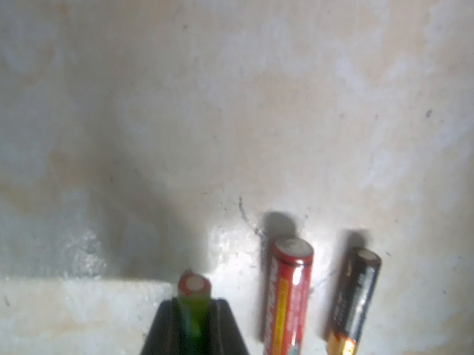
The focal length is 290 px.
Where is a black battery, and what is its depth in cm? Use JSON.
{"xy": [353, 306], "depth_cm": 10.7}
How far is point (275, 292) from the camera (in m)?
0.101
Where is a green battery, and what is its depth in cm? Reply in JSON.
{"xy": [194, 320], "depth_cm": 8.2}
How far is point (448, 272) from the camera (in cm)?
11.8
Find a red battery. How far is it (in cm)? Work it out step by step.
Position in the image: (287, 306)
Endpoints: (266, 304), (306, 309)
Apparent size = sqrt((306 - 266)**2 + (309 - 304)**2) = 40 px
Physical size ~ 1.4 cm
Distance = focal length * physical size / apparent size = 290 * 1.4 / 40 = 10.2 cm
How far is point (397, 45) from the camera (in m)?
0.094
